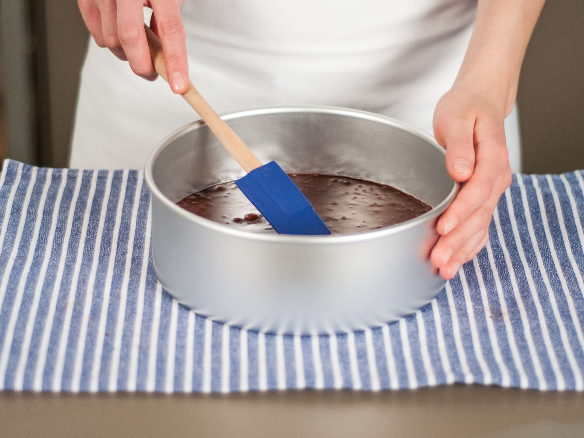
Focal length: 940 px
(1) How far back from the lens is the spot at pixel (150, 296) in centimetres? Use a full sentence.
Solution: The distance between the lens and the spot at pixel (150, 296) is 70.7 centimeters.
(2) In the actual world, the wooden spatula handle at (205, 111) is how far from the round metal cake pan at (299, 260) in centimetres? Use a full sentence.
Solution: The Euclidean distance from the wooden spatula handle at (205, 111) to the round metal cake pan at (299, 260) measures 17.3 centimeters.
(3) Give the 3D distance separating the spot at pixel (150, 296) and the spot at pixel (405, 299). In centimetres, please. Reply in plain English.
Solution: Straight-line distance, the spot at pixel (150, 296) to the spot at pixel (405, 299): 19.1 centimeters.
(4) What's the distance from my viewpoint to the round metal cake pan at (299, 260) in centimetres? Use a full sentence.
Solution: The z-distance from the camera to the round metal cake pan at (299, 260) is 63.6 centimeters.
(5) How far away does the spot at pixel (405, 299) sit from the point where this was shot in centimetres? Use a full sentence.
Solution: The scene depth at the spot at pixel (405, 299) is 68.2 centimeters.
